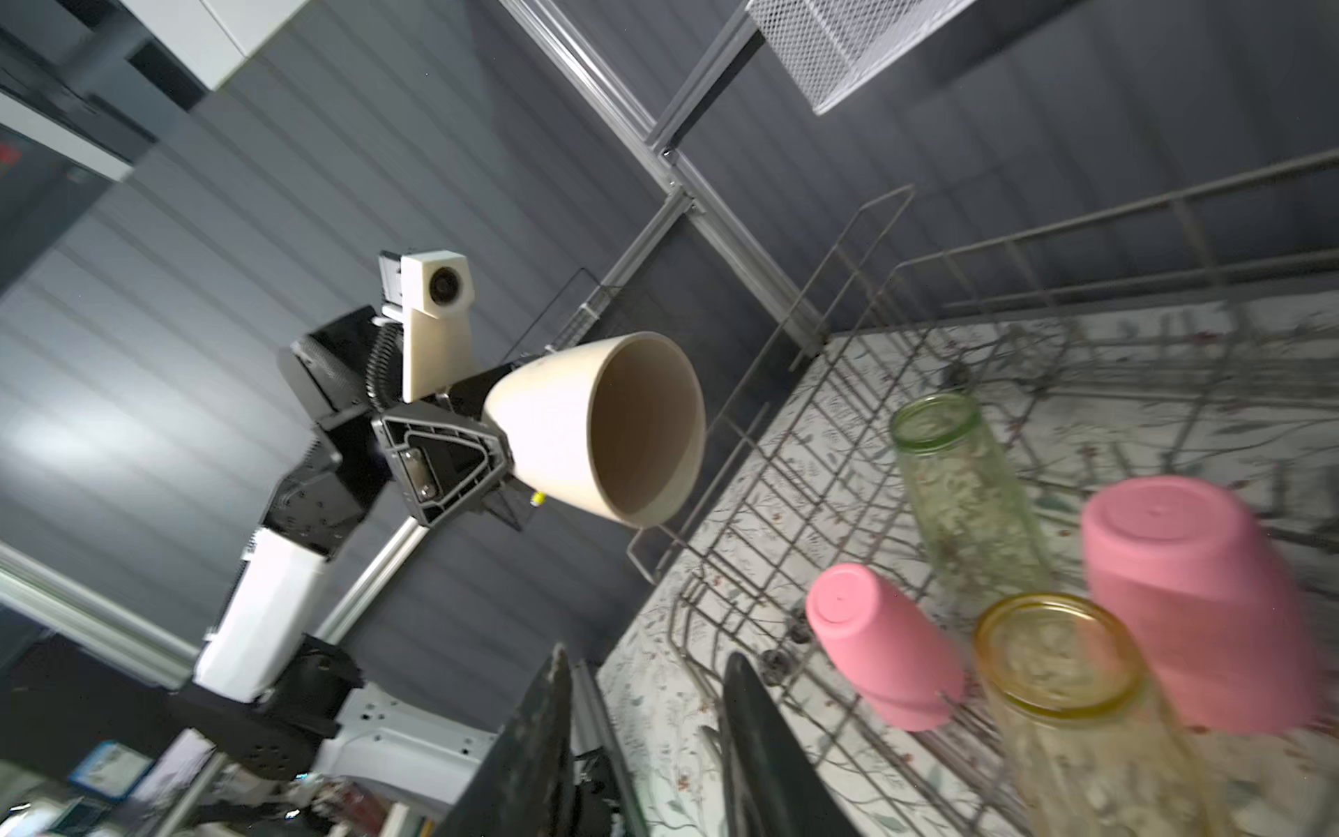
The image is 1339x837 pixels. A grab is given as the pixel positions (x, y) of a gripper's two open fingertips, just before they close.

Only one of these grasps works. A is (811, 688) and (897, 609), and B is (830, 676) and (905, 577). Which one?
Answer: B

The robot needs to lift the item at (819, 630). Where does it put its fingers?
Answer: [[829, 678], [905, 575]]

